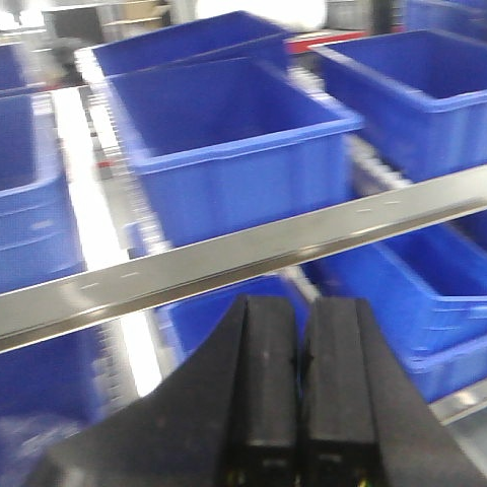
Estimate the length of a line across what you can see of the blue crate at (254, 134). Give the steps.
Physical size ≈ 35.5 cm
Edge pixels: (129, 165), (348, 111)
Apparent size = √((348 − 129)² + (165 − 111)²) = 226 px
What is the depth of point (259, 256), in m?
0.826
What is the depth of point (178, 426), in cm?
7.1
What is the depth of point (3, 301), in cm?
67.6
